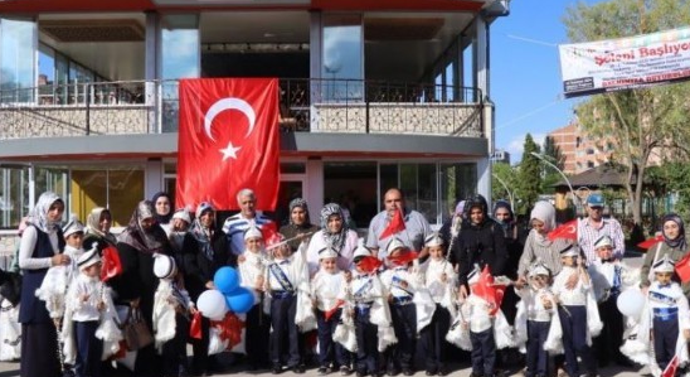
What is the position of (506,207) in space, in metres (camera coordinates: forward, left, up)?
(8.30, -1.77, -0.21)

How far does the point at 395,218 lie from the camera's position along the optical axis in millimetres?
7964

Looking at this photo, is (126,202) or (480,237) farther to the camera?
(126,202)

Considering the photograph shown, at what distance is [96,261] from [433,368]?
329cm

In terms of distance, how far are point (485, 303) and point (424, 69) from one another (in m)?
17.8

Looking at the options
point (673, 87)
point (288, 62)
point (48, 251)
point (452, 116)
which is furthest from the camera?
point (673, 87)

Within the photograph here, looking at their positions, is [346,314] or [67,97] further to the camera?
[67,97]

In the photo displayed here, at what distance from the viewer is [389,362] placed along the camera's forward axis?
742cm

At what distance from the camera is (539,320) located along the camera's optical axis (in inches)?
279

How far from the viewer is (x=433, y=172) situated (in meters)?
17.9

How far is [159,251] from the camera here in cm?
706

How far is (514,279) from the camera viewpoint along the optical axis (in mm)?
7627

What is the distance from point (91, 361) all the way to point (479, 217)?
12.5 ft

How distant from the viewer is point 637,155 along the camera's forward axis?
28.7 metres

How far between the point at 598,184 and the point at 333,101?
783 inches

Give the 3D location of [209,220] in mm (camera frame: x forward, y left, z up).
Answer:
(7531, 1342, -312)

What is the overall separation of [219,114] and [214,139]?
505 millimetres

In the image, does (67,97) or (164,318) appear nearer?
(164,318)

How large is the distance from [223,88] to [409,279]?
814 cm

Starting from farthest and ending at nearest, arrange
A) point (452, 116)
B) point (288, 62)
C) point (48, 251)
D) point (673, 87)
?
1. point (673, 87)
2. point (288, 62)
3. point (452, 116)
4. point (48, 251)

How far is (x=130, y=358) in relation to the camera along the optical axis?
7.18m

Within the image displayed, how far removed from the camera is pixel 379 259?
7.57m

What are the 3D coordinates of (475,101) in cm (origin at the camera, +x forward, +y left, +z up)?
(1733, -297, 198)
